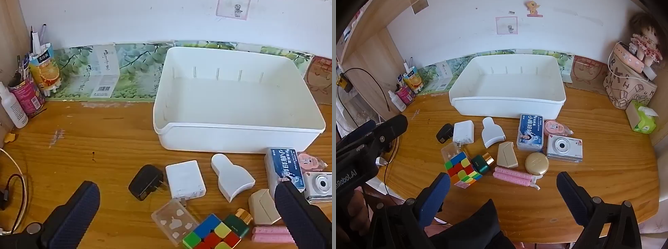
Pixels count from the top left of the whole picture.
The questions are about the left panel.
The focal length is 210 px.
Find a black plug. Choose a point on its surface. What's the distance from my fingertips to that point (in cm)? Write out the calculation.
Where the fingertips would meet: pixel (185, 177), depth ≈ 13.1 cm
Black plug: pixel (145, 182), depth ≈ 31.9 cm
Ahead = object depth − fingertip depth = 31.9 − 13.1 = 18.8 cm
Right of the fingertips ≈ -6.2 cm
Down from the fingertips ≈ 5.9 cm
Distance = √(ahead² + right² + down²) = √(18.8² + (-6.2)² + 5.9²) = 20.7 cm
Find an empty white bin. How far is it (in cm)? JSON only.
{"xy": [239, 130], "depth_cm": 32.3}
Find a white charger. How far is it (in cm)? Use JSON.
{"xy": [184, 179], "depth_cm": 31.8}
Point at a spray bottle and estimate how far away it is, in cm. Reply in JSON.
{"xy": [12, 106], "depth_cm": 37.4}
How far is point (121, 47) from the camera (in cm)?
48.8
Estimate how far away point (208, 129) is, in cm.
32.5
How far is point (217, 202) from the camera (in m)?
0.322
